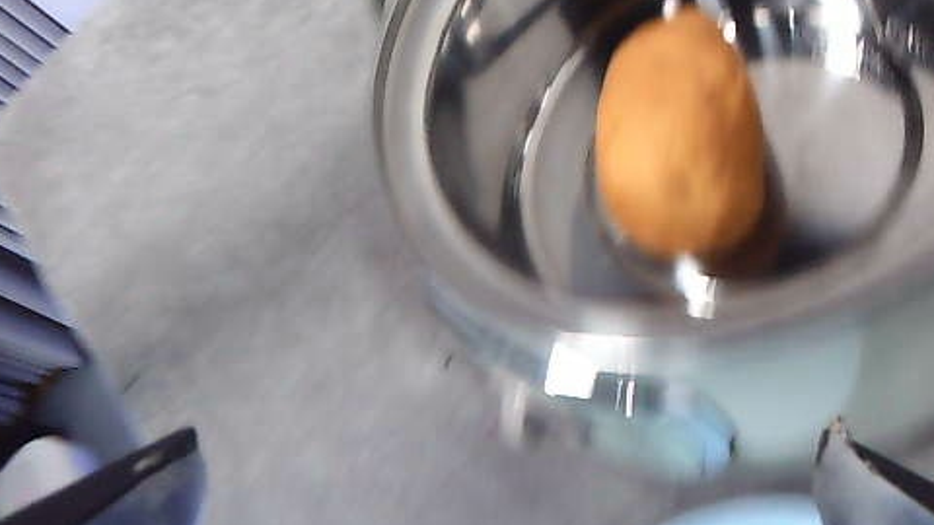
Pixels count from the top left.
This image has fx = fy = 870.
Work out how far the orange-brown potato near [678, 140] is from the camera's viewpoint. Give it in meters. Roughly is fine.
0.30 meters.
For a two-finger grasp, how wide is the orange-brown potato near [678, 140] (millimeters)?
57 millimeters.
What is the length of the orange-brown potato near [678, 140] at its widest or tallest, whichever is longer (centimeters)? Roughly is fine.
9 centimeters.
